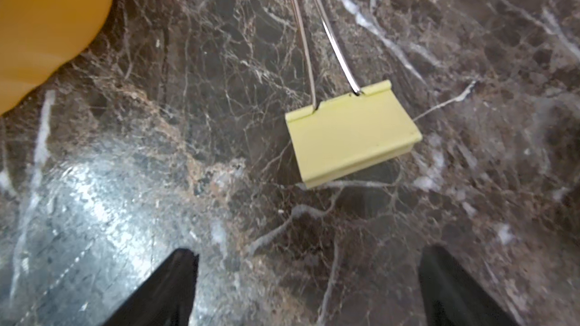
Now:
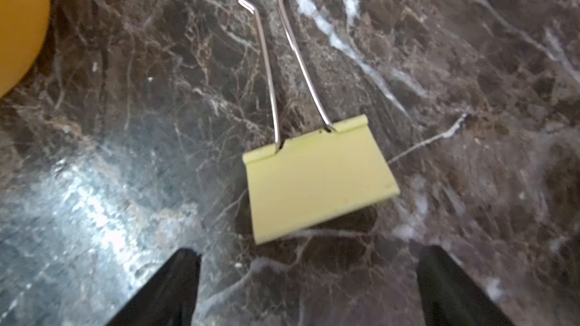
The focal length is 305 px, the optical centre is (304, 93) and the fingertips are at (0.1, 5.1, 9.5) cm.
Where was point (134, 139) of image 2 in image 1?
[191, 103]
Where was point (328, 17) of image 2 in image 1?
[353, 0]
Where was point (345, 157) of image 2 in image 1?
[373, 114]
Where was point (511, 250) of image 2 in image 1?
[519, 199]
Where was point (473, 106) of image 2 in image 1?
[481, 74]
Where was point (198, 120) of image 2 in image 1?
[245, 88]
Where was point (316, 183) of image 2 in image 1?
[350, 135]
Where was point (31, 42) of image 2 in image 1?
[98, 19]
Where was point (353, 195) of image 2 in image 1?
[382, 142]
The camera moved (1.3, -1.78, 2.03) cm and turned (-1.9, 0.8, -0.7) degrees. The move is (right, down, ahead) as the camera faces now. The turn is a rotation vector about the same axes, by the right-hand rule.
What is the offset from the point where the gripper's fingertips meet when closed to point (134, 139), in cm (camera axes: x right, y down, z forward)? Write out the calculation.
Same point in image 1: (191, 103)
Lens distortion: small
Without the rotation = (191, 103) rotated by (1.9, -0.8, 0.7) degrees = (186, 91)
Parallax in x = 186 - 134 = 52 px
Pixels from centre = 186 - 304 = -118 px
Depth = (focal length × move right - pixels from centre × move ahead) / parallax = (305 × 1.3 - (-118) × 2.03) / 52 = (396.5 - (-239.54)) / 52 = 636.04 / 52 = 12.2 cm
Right of the camera = (x - centre x) × depth / focal length = (134 - 304) × 12.2 / 305 = -6.8 cm
Down from the camera = (y - centre y) × depth / focal length = (139 - 93) × 12.2 / 305 = 1.8 cm
Offset = (right, down, depth) - fingertips = (-6.8, 1.8, 12.2) - (0.1, 5.1, 9.5) = (-6.9, -3.3, 2.7) cm
Would closing now pinch that exact spot? no
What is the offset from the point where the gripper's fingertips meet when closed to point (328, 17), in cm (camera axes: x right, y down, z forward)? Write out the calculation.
Same point in image 1: (353, 0)
Lens distortion: small
Without the rotation = (353, 0) rotated by (1.9, -0.8, 0.7) degrees = (350, -10)
Parallax in y = -10 - 17 = -27 px
Pixels from centre = -10 - 93 = -103 px
Depth = (focal length × move down - pixels from centre × move ahead) / parallax = (305 × (-1.78) - (-103) × 2.03) / (-27) = (-542.9 - (-209.09)) / (-27) = -333.81 / (-27) = 12.4 cm
Right of the camera ≈ 1.0 cm
Down from the camera ≈ -2.9 cm
Offset = (right, down, depth) - fingertips = (1.0, -2.9, 12.4) - (0.1, 5.1, 9.5) = (0.9, -8.0, 2.9) cm
Would closing now pinch that exact spot? no
